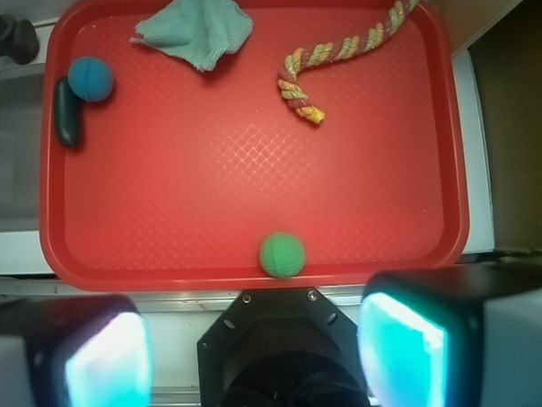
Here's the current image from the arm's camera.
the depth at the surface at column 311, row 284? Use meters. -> About 0.273 meters
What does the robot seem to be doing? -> Picking up or sorting small objects
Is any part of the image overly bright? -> Yes, the glowing gripper fingers at the bottom are washed out to near white in places.
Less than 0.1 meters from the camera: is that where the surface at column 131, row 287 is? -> No
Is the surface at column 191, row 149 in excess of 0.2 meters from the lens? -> Yes
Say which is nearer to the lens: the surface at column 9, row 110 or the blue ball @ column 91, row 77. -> The blue ball @ column 91, row 77
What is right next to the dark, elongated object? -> A blue ball is right next to it.
